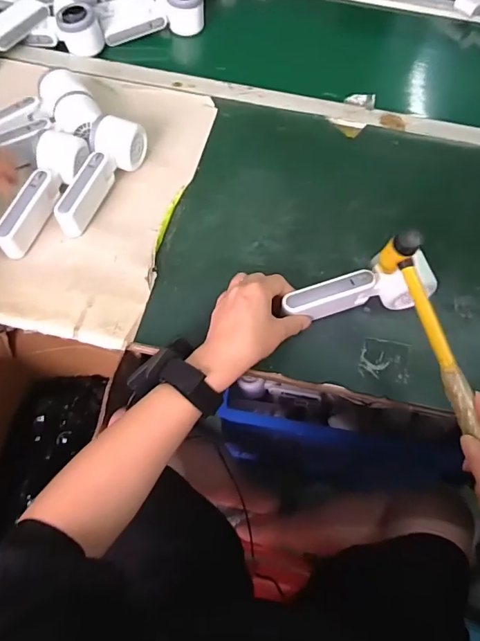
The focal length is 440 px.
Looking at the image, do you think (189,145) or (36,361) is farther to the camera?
(36,361)

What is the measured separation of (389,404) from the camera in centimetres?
44.4

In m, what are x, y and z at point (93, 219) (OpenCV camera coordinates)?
(-0.177, -0.122, 0.526)

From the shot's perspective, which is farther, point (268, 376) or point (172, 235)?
point (172, 235)

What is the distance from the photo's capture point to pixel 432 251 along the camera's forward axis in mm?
551

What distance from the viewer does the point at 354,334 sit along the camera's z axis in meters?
0.477

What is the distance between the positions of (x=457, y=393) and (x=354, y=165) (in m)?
0.354

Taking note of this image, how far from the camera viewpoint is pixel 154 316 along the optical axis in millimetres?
480

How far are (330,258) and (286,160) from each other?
0.169 meters

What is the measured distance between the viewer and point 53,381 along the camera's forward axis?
104.3 cm

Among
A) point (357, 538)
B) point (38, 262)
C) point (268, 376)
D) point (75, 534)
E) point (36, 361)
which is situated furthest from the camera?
point (36, 361)

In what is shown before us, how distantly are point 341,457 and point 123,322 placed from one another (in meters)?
0.590

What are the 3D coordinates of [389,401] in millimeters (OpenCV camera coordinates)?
(152, 82, 444)

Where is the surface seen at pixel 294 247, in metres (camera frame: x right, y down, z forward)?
(0.067, -0.089, 0.528)

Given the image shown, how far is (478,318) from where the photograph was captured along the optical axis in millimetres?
493

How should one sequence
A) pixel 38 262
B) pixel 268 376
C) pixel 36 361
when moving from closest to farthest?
pixel 268 376 → pixel 38 262 → pixel 36 361

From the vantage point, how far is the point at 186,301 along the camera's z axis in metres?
0.492

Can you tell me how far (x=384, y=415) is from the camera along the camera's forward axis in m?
0.840

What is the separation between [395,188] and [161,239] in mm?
325

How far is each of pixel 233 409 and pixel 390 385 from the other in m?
0.397

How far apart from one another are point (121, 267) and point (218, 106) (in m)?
0.306

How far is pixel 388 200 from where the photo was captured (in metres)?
0.585

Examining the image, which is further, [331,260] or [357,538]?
[357,538]
